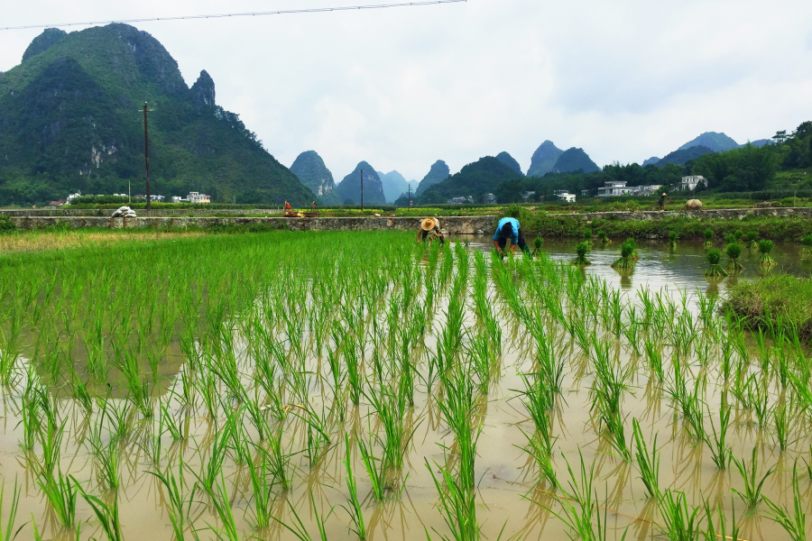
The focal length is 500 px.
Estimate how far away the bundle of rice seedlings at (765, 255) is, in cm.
735.0
